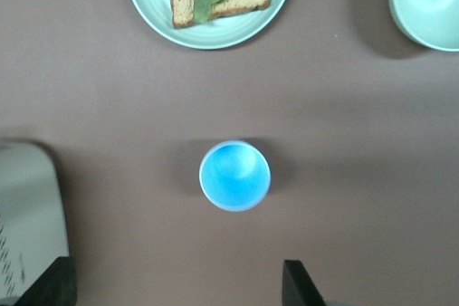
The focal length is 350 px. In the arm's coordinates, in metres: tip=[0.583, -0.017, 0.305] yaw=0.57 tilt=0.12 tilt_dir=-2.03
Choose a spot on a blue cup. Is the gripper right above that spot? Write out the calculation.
Blue cup: at (234, 169)
Spot straight below the gripper: (216, 162)
Error right in the picture: about 0.022 m
Error up in the picture: about -0.013 m
Picture right, in the arm's axes = (cos(yaw), sin(yaw)) = (cos(0.57), sin(0.57)) = (0.842, 0.540)
Picture up, in the arm's axes = (-sin(yaw), cos(yaw)) = (-0.540, 0.842)
Move = error right * picture right + error up * picture up = 0.022 * (0.842, 0.540) + (-0.013) * (-0.540, 0.842) = (0.026, 0.001) m
Target = tip + move = (0.583, -0.017) + (0.026, 0.001) = (0.609, -0.016) m
Distance to move = sqrt(0.026^2 + 0.001^2) = 0.026 m
Lined up (within 0.02 m)? 0.026 >= 0.02, so no
